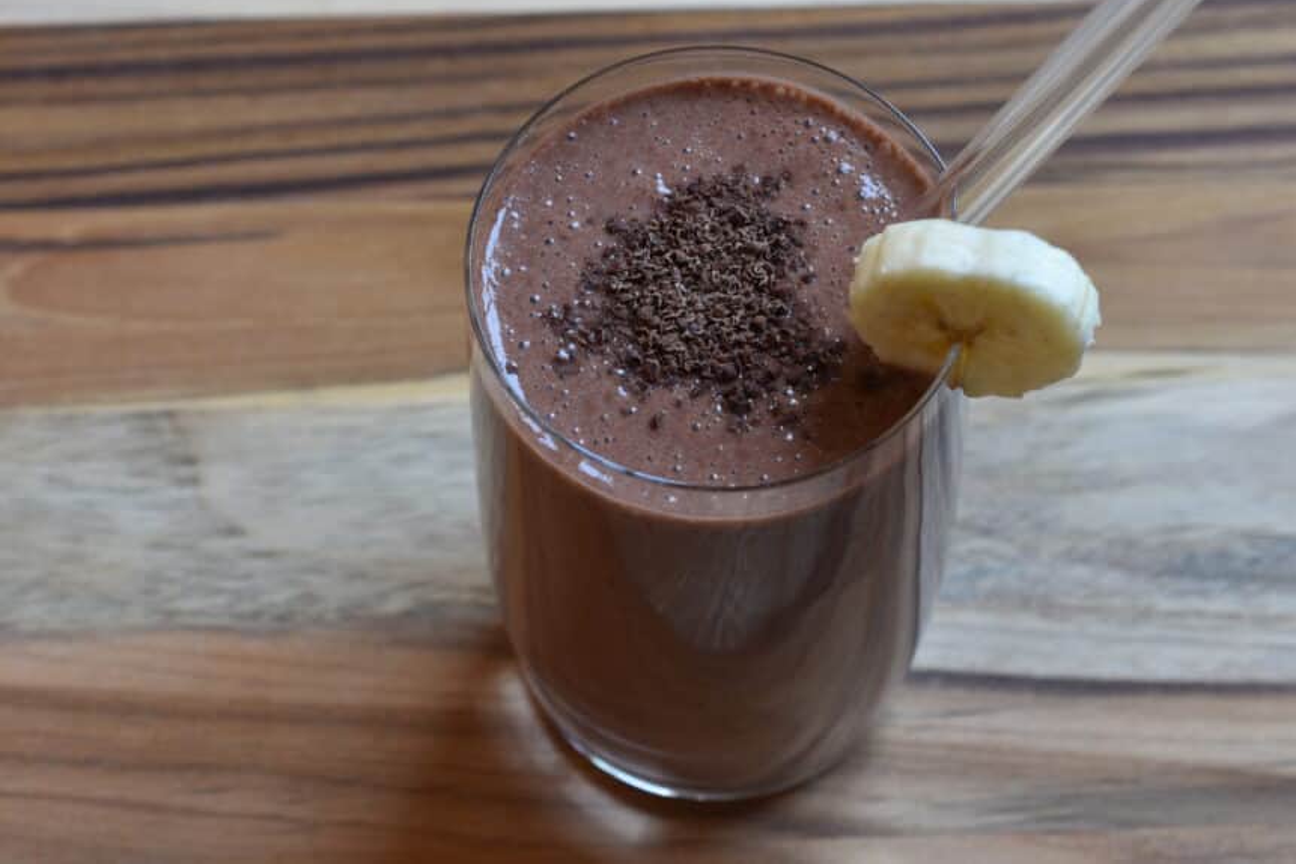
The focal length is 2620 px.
How far does the banana slice lie from the point of view of this shot (centimeters)? Tell me briefly.
Somewhere near 36.6 cm.
Before the grasp: does the chocolate smoothie fit within a 5.2 cm grip aperture? (Y/N)
N
Which one's longer overall, the banana slice or the chocolate smoothie? Tell me briefly.
The chocolate smoothie, by longest dimension.
